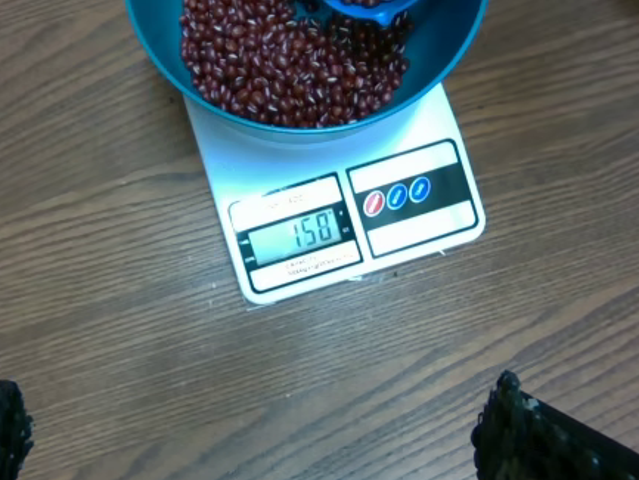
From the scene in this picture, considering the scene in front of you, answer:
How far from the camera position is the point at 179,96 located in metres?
0.30

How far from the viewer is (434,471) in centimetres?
29.1

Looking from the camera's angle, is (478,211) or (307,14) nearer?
(307,14)

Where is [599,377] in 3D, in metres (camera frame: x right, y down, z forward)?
(0.168, 0.083, 0.309)

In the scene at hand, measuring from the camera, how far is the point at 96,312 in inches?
11.06

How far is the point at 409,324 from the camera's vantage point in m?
0.30

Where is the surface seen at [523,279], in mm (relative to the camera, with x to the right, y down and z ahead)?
(125, 25, 312)

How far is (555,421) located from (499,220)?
24.8cm

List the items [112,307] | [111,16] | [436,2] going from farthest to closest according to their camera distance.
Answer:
[111,16], [112,307], [436,2]

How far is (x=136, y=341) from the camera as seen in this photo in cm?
28.1

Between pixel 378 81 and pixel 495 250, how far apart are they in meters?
0.13

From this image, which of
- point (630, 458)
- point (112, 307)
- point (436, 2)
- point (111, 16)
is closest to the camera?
point (630, 458)

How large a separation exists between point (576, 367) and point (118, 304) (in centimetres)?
28.1

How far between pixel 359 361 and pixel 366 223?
83mm

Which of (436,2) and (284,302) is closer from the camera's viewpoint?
(436,2)

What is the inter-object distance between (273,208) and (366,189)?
0.06 metres

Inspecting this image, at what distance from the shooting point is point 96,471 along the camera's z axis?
269 millimetres

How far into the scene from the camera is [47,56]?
299 millimetres

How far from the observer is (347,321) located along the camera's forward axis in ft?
0.97

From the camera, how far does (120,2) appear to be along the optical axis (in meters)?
0.31

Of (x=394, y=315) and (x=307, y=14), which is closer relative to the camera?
(x=307, y=14)

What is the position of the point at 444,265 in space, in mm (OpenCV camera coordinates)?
(76, 16, 308)

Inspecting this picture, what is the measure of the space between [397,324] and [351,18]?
0.18 metres
